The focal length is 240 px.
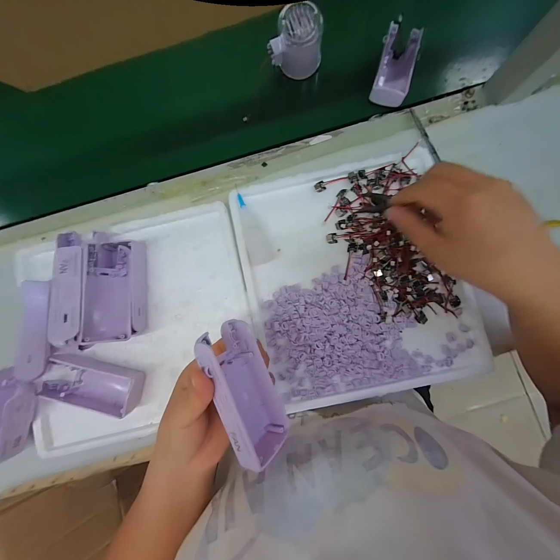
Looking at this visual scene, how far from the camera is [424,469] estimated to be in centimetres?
17.4

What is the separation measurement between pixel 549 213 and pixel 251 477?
0.474 m

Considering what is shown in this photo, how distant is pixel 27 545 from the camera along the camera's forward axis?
0.323 m

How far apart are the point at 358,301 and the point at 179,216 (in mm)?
246

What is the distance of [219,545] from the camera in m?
0.170

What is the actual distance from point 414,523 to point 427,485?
24 mm

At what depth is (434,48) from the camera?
0.460 meters

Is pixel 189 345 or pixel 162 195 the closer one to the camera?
pixel 189 345

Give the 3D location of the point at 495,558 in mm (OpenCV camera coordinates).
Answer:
(118, 152, 133)

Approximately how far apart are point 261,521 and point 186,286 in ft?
0.771

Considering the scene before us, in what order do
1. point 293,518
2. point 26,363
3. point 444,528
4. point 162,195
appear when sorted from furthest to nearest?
point 162,195 → point 26,363 → point 293,518 → point 444,528

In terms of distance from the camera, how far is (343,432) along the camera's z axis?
21.3 cm

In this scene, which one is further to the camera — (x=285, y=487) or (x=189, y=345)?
(x=189, y=345)

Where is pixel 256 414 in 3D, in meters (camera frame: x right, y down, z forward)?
(-0.021, 0.120, 0.217)

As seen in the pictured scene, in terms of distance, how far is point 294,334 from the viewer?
0.281m

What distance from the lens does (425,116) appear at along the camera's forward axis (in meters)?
0.330

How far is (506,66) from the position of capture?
0.970 feet

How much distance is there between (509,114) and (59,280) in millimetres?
591

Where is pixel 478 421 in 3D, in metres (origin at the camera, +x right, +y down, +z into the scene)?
(0.803, 0.570, 0.982)

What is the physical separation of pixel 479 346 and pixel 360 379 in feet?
0.456

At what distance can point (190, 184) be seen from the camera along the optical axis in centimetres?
33.1

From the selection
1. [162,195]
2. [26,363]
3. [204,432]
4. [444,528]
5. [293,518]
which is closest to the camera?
[444,528]

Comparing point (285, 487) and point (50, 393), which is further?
point (50, 393)
